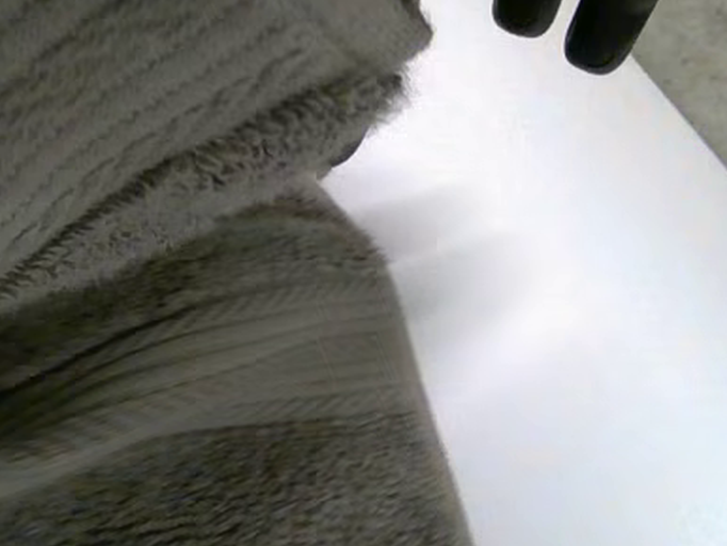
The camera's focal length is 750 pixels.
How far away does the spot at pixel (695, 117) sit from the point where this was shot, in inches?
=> 21.5 inches
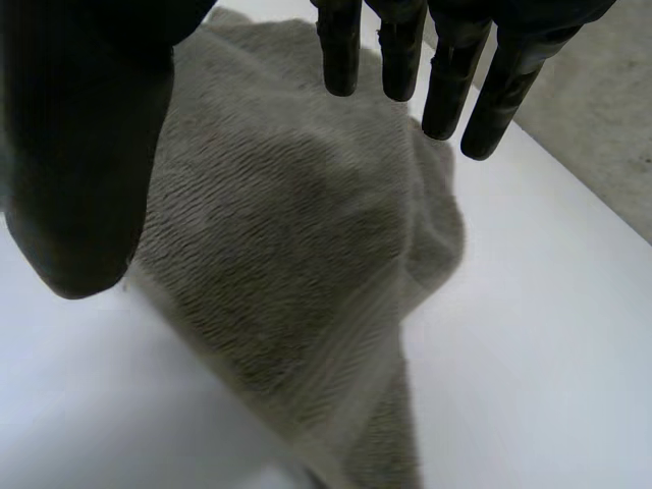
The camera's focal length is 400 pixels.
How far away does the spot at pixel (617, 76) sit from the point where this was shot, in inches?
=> 22.3 inches
